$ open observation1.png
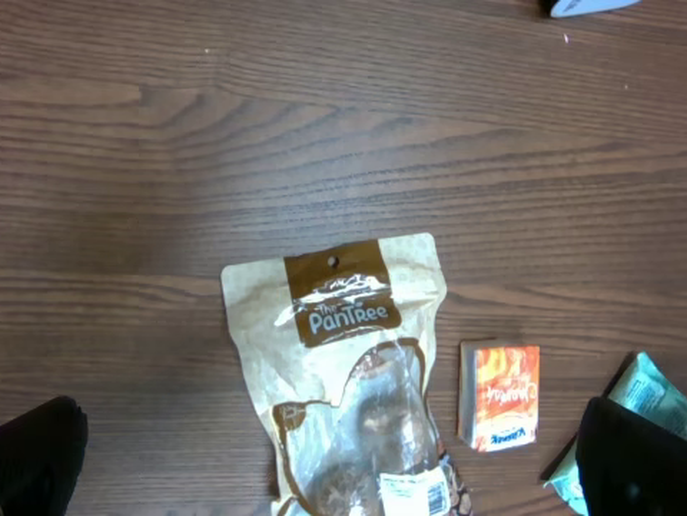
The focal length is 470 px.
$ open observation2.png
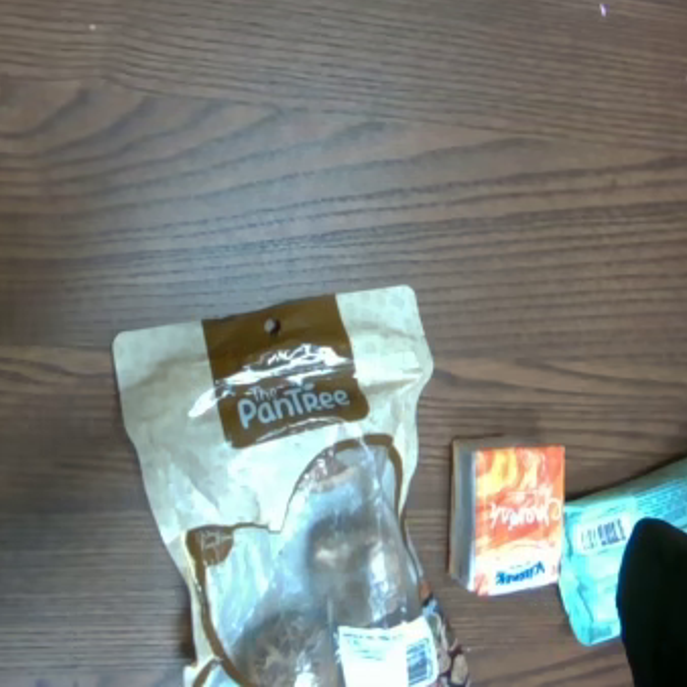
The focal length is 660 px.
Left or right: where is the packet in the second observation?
Right

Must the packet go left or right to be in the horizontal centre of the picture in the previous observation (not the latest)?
Left

